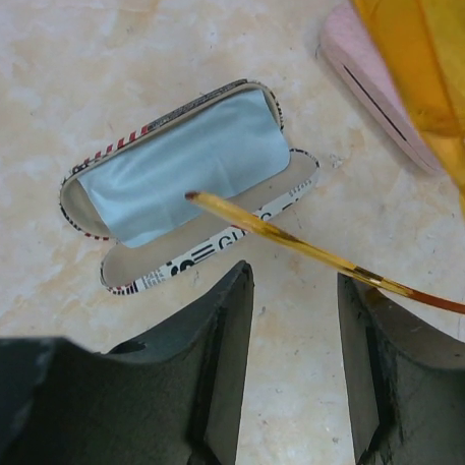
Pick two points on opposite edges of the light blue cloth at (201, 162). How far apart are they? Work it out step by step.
True span ≈ 13.4 cm
Edge pixels: (100, 216), (276, 124)
Span in pixels = √((276 − 100)² + (216 − 124)²) = 199 px
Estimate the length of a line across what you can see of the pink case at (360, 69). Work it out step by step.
True span ≈ 12.9 cm
Edge pixels: (329, 15), (413, 160)
Span in pixels = √((413 − 329)² + (160 − 15)²) = 168 px
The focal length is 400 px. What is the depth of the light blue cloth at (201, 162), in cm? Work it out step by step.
Depth = focal length × true span / span in pixels = 400 × 13.4 / 199 = 26.9 cm
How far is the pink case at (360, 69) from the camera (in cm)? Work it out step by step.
Depth = focal length × true span / span in pixels = 400 × 12.9 / 168 = 30.7 cm
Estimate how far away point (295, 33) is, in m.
0.335
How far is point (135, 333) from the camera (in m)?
0.274
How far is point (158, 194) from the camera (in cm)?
26.3
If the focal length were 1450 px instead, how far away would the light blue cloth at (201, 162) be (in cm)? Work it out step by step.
Depth = focal length × true span / span in pixels = 1450 × 13.4 / 199 = 97.6 cm
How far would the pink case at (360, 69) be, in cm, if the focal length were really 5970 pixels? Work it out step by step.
Depth = focal length × true span / span in pixels = 5970 × 12.9 / 168 = 458.4 cm
